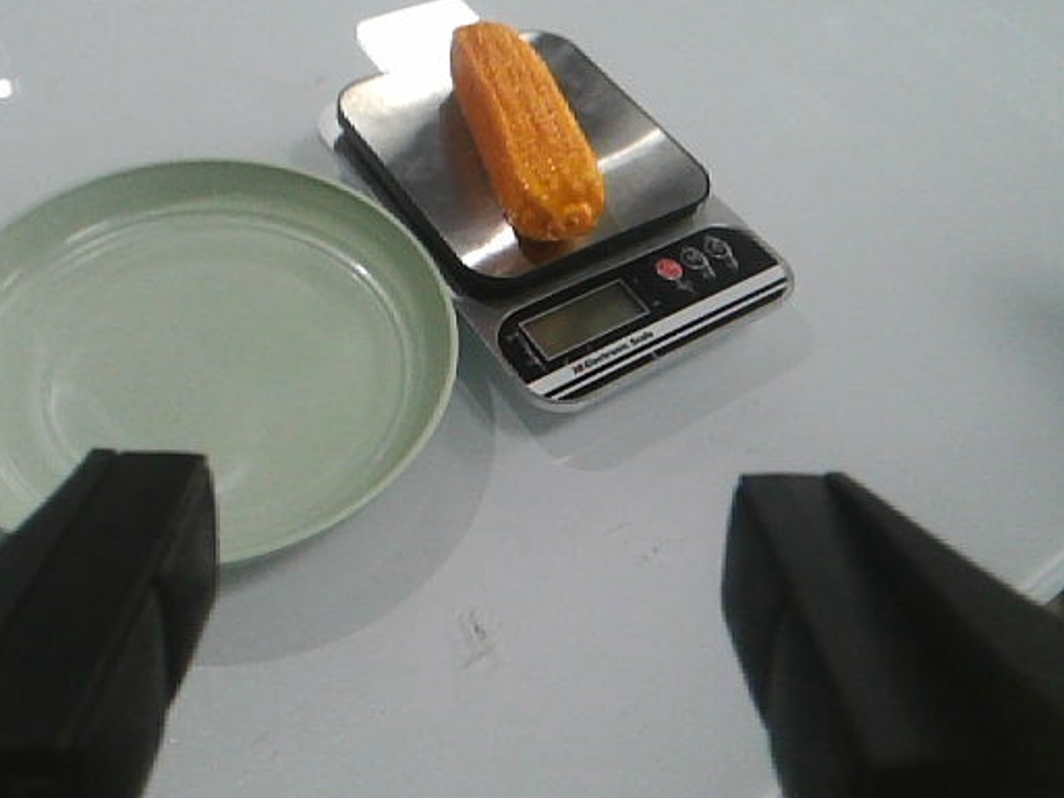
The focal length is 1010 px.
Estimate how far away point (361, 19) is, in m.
0.595
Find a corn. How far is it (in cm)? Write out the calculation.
Pixel: (538, 158)
Endpoints: (477, 149), (571, 111)
Apparent span = √((571 − 477)² + (149 − 111)²) = 101 px
Physical span ≈ 4.4 cm
Distance = focal length × physical span / apparent span = 1010 × 4.4 / 101 = 44.0 cm
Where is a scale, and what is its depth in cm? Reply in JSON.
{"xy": [598, 309], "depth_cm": 42.9}
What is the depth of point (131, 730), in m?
0.085
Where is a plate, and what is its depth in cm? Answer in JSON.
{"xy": [239, 314], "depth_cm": 42.8}
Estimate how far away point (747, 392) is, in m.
0.440
